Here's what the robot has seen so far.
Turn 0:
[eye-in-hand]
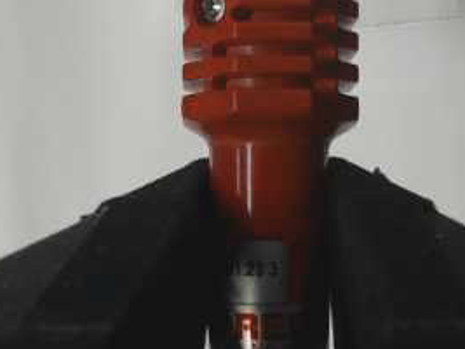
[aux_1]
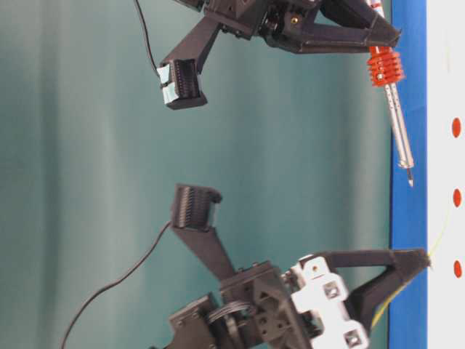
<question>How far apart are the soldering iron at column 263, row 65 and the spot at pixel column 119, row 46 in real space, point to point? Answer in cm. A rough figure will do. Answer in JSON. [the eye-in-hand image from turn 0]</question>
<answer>{"estimate_cm": 12}</answer>
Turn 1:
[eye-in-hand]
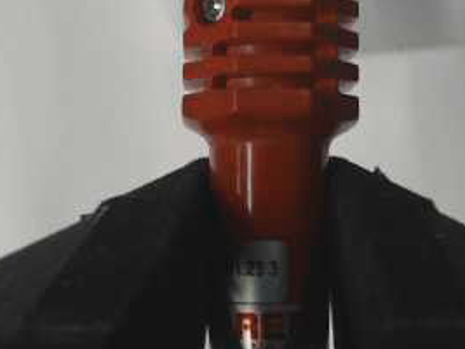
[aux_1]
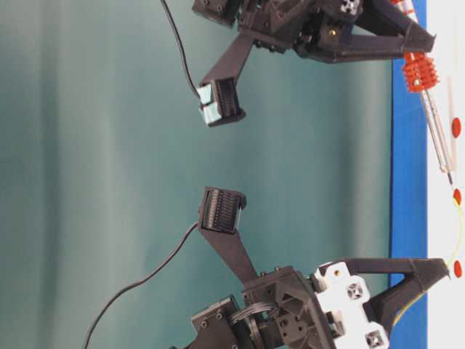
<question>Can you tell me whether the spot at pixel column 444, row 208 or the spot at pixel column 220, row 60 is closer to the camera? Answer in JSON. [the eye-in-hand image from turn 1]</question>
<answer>{"estimate": "spot at pixel column 220, row 60"}</answer>
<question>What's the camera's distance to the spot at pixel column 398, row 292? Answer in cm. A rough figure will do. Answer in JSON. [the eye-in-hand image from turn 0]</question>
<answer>{"estimate_cm": 9}</answer>
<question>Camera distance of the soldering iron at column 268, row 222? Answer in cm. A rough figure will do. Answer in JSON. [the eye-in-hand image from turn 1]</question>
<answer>{"estimate_cm": 15}</answer>
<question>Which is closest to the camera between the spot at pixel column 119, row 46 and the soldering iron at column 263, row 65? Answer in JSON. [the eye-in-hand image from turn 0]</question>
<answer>{"estimate": "soldering iron at column 263, row 65"}</answer>
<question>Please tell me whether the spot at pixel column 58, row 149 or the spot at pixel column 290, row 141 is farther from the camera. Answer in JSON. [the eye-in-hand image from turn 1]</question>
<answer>{"estimate": "spot at pixel column 58, row 149"}</answer>
